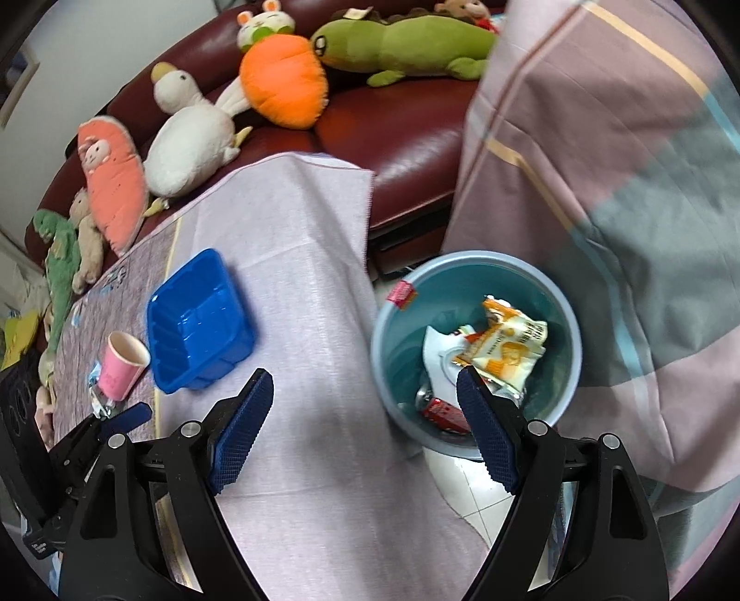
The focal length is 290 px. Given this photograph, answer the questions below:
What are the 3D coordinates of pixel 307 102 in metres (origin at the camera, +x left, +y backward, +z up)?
(0.151, -0.606, 0.510)

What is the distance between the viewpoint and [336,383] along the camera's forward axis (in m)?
0.233

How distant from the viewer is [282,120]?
634 mm

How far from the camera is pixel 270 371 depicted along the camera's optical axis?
0.254 m

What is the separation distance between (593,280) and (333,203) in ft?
1.312

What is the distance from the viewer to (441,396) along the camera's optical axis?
0.354 m

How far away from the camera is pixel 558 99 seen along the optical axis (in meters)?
0.154

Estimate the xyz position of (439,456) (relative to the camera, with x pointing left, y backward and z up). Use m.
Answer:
(-0.175, -0.583, -0.375)

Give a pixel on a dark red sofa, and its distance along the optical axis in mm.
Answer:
(411, 138), 477 mm

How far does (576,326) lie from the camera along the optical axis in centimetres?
24.1

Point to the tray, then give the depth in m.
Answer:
(199,324), 0.305 m

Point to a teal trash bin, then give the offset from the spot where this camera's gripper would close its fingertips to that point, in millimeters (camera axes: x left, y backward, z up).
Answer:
(567, 300), offset (-228, -135, 34)

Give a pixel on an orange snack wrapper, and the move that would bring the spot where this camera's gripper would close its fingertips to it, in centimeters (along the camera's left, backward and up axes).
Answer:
[506,346], offset (-17.2, -18.8, -2.3)

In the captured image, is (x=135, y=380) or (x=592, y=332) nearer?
(x=592, y=332)

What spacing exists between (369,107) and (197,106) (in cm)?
46.3

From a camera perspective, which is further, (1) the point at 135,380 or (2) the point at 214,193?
(2) the point at 214,193

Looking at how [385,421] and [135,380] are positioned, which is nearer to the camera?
[385,421]

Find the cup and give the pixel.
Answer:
(120, 365)

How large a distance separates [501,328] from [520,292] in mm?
59

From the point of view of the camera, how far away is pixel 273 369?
25.4 centimetres

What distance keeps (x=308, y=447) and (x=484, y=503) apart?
1.844 ft

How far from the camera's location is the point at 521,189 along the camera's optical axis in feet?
0.836

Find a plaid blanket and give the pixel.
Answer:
(601, 152)
